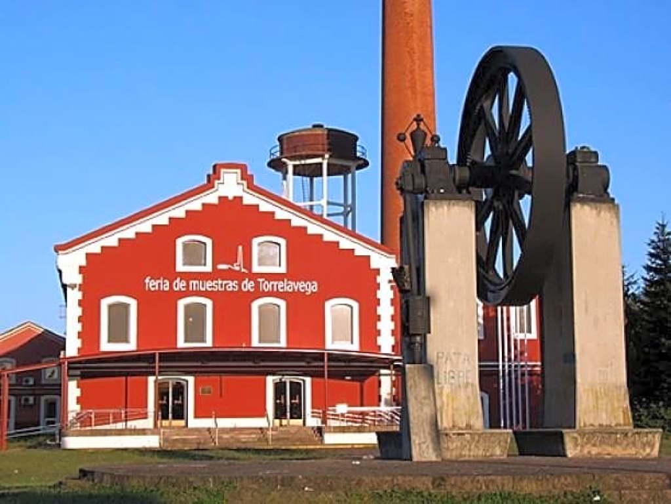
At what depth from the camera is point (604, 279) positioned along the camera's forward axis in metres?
12.4

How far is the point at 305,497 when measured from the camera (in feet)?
29.7

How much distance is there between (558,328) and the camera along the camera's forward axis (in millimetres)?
12656

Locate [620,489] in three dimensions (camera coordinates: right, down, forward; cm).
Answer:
(217, 180, 903)

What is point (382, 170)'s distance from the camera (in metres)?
41.3

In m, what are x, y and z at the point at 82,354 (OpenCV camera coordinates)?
(-7.53, 3.06, 35.34)

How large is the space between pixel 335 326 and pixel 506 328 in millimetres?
5390

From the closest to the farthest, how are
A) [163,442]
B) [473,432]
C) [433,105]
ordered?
[473,432]
[163,442]
[433,105]

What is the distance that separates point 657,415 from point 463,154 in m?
22.0

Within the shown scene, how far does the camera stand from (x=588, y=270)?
12414 millimetres

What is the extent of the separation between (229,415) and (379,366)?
4973 millimetres

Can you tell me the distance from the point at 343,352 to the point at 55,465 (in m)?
13.3

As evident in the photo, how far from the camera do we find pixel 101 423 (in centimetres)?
3553

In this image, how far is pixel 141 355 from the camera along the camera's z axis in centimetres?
3516

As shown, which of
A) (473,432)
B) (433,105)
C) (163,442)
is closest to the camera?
(473,432)

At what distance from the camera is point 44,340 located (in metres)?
51.8

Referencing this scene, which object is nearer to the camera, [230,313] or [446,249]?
[446,249]

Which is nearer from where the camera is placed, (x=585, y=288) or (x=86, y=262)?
(x=585, y=288)

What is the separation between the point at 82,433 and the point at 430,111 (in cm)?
1698

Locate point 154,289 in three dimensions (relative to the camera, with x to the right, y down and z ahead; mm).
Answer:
(-5569, 1142, 36594)

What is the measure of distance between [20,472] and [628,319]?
2448cm

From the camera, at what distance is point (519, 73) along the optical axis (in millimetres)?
12547
